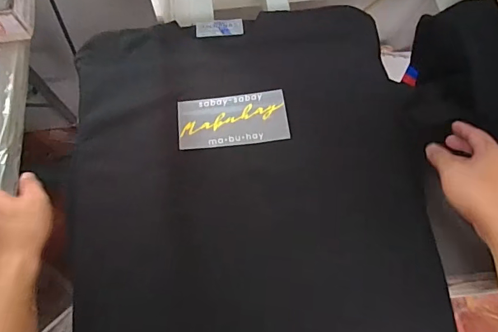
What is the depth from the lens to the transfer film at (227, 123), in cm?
54.6
